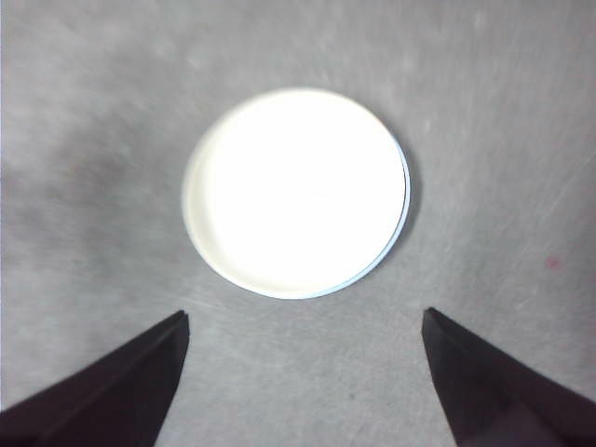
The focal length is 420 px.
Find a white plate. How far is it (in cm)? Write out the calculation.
Location: (296, 185)
Endpoints: (218, 271), (374, 115)
Size in the image = √((374 - 218)² + (271 - 115)²) = 221 px
Physical size ≈ 20.7 cm
Distance from the camera = focal length × physical size / size in the image = 420 × 20.7 / 221 = 39.3 cm
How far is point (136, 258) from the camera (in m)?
0.430
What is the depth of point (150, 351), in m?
0.097
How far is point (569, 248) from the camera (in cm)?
34.2
